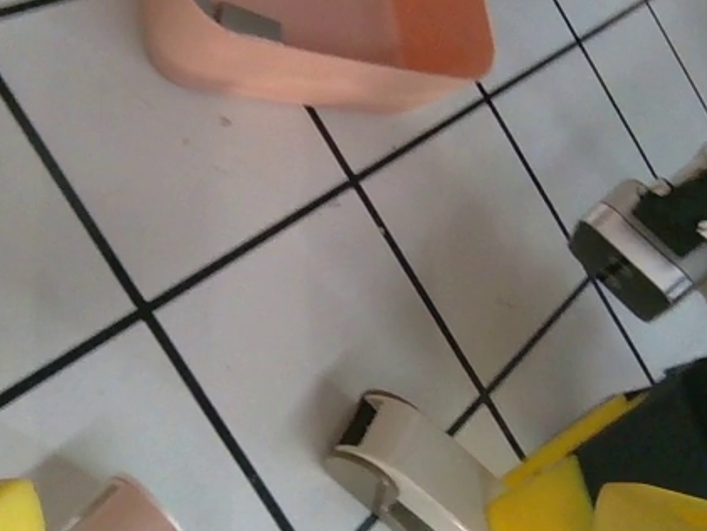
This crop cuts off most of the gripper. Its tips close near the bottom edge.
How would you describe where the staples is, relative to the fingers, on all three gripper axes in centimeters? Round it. 2 left, 5 up, 19 forward
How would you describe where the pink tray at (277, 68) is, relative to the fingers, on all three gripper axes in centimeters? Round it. 1 left, 4 up, 15 forward
